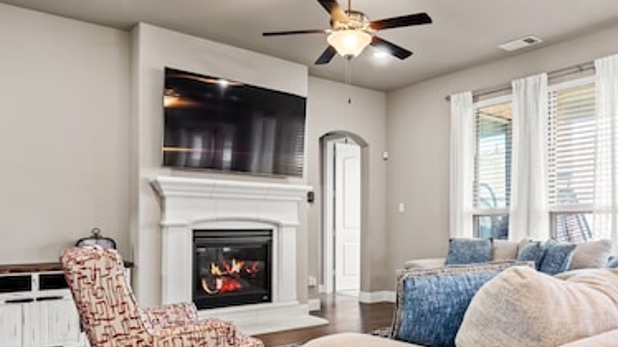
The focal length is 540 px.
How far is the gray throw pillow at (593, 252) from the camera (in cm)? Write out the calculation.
Edges: (572, 254), (611, 254)
Real span ≈ 33.0 cm
Span in pixels = 611 - 572 = 39 px
Depth = focal length × real span / span in pixels = 540 × 33.0 / 39 = 456.9 cm
